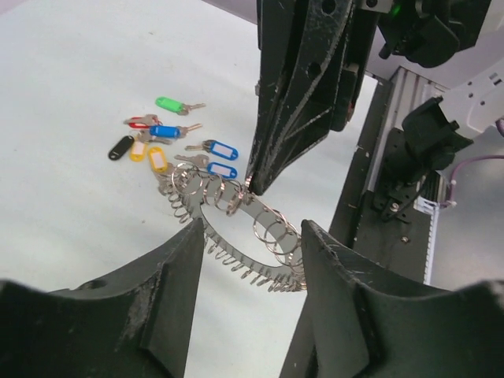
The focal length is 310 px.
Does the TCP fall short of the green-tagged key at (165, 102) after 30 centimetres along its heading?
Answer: Yes
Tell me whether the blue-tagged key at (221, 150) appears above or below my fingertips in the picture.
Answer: Above
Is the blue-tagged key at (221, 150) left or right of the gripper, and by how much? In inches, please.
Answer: 2.0 inches left
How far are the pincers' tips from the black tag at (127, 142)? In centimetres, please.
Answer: 38.7 centimetres
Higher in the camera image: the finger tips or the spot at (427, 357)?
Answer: The finger tips
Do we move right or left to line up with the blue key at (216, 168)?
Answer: Left
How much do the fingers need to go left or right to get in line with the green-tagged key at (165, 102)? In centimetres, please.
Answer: 15.0 centimetres left
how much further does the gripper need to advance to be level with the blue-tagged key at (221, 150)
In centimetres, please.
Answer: 28.9 centimetres
